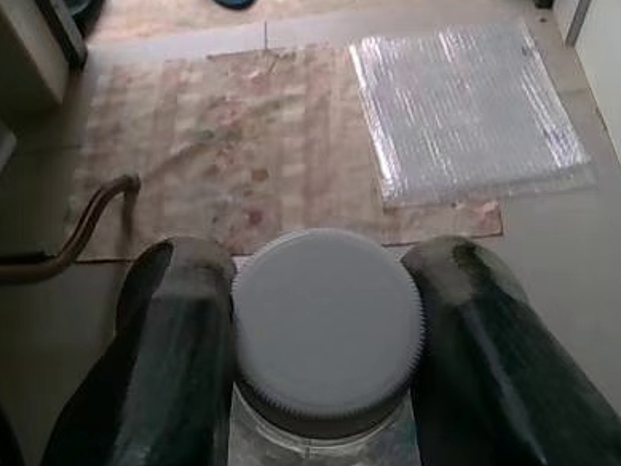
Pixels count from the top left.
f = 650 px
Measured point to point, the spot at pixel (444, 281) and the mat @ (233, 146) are 94.7 cm apart.
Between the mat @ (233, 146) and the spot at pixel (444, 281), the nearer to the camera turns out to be the spot at pixel (444, 281).
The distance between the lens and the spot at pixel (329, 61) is 107.2 cm.
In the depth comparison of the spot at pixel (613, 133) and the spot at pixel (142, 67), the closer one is the spot at pixel (613, 133).
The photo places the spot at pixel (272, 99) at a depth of 104.5 cm.
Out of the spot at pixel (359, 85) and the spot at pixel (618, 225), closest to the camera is the spot at pixel (618, 225).
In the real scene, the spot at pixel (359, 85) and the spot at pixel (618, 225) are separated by 43.1 cm, point to point.
